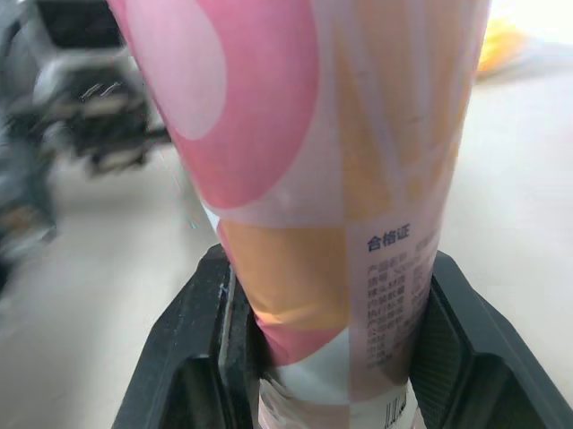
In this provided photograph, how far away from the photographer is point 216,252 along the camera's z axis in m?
0.074

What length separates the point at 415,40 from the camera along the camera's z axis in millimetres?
38

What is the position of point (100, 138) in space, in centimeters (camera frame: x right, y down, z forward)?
(-9.9, -4.1, 18.5)

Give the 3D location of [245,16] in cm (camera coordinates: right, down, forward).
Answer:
(-0.4, -2.1, 3.7)

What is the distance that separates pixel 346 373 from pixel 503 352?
0.99 inches

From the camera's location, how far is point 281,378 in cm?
6.5

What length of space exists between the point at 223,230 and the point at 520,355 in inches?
2.02

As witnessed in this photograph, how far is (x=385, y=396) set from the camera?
0.067m

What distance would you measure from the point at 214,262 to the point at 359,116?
4.3cm

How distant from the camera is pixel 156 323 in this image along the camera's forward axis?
0.060 m

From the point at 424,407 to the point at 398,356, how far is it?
13 mm

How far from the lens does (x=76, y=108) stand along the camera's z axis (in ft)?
0.571

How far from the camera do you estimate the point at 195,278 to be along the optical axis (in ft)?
0.221

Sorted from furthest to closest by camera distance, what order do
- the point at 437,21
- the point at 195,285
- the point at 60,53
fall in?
the point at 60,53 → the point at 195,285 → the point at 437,21

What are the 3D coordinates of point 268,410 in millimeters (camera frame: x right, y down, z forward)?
(-4, 43, 75)

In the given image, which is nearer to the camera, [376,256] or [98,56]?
[376,256]

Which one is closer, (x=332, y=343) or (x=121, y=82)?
(x=332, y=343)

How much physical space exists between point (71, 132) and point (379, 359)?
0.182 m

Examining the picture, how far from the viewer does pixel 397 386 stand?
0.068m

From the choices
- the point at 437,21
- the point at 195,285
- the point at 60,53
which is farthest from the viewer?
the point at 60,53

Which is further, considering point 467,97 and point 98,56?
point 98,56

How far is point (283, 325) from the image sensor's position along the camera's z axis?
57mm
